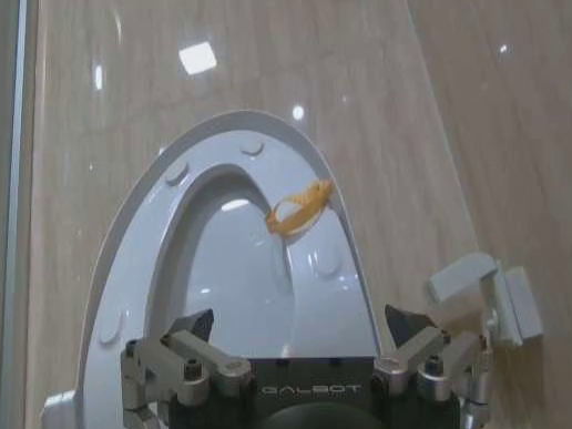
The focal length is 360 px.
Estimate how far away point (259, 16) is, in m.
0.987
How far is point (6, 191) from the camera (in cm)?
90.0
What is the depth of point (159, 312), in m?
0.519
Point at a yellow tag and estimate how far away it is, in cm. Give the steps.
Location: (312, 201)
Edges: (267, 228), (330, 193)
Span in the image = sqrt((330 - 267)**2 + (228 - 193)**2) = 72 px
Real span ~ 9.2 cm
Depth = focal length * real span / span in the image = 360 * 9.2 / 72 = 46.0 cm
